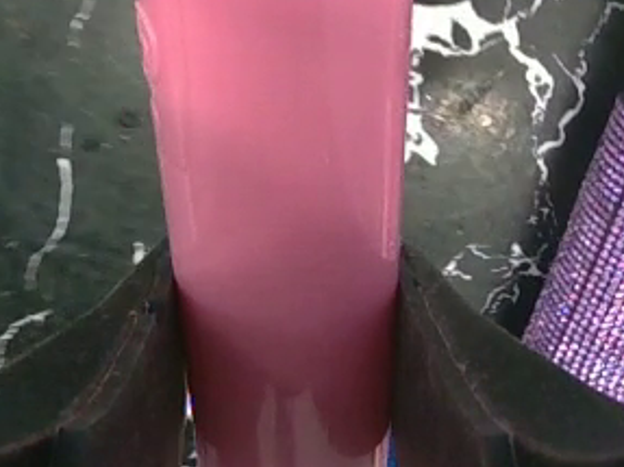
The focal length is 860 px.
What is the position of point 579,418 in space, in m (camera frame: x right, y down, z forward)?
(0.023, 0.016, 0.076)

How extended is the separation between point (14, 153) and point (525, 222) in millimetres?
140

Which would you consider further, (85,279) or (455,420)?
(85,279)

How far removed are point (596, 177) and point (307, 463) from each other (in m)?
0.102

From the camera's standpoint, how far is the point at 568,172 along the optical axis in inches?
8.74

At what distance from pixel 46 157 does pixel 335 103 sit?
15.7cm

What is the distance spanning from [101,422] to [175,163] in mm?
40

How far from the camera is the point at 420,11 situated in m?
0.205

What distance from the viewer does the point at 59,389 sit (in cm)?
8.5

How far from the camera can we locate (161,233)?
241 millimetres

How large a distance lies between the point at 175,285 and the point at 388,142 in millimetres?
39

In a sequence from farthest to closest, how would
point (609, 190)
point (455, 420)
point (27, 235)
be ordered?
point (27, 235), point (609, 190), point (455, 420)

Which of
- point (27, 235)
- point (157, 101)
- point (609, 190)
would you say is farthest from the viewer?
point (27, 235)

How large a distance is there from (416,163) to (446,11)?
1.62 inches

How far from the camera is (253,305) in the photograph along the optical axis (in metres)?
0.113

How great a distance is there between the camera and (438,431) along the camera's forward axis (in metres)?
0.092

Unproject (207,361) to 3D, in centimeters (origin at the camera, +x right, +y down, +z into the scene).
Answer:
(-1.5, 1.8, 12.3)

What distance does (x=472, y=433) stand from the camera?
74mm

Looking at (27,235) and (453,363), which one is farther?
(27,235)

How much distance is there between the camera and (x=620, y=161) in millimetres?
185

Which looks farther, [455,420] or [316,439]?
[316,439]

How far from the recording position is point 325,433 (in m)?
0.128

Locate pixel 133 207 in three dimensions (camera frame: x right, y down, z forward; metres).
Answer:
(-0.050, -0.007, 0.237)
